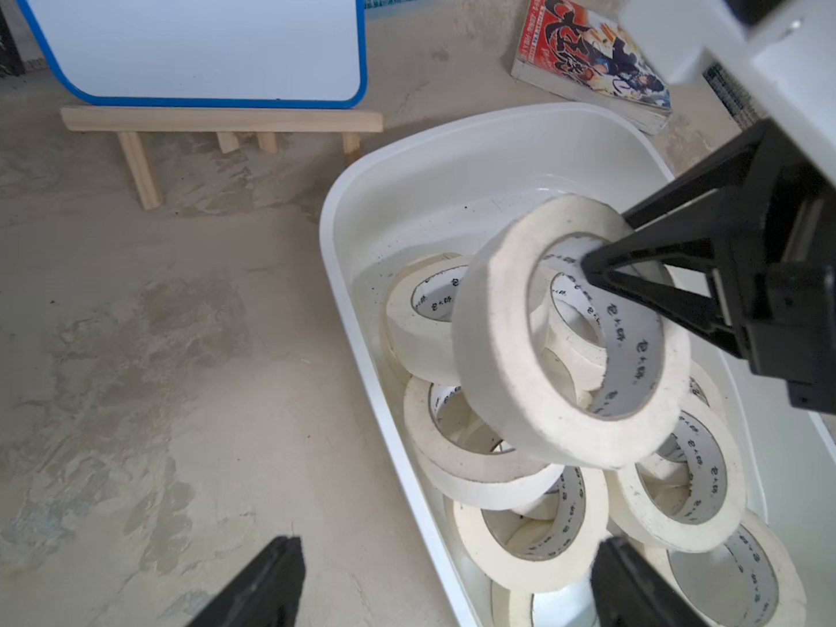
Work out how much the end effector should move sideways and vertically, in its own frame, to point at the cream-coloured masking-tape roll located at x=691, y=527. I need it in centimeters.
right: 16.8 cm and down: 14.7 cm
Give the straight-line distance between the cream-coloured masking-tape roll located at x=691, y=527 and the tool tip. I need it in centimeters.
approximately 25.5 cm
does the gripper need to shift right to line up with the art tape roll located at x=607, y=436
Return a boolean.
true
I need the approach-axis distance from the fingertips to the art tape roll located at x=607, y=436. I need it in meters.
approximately 0.064 m
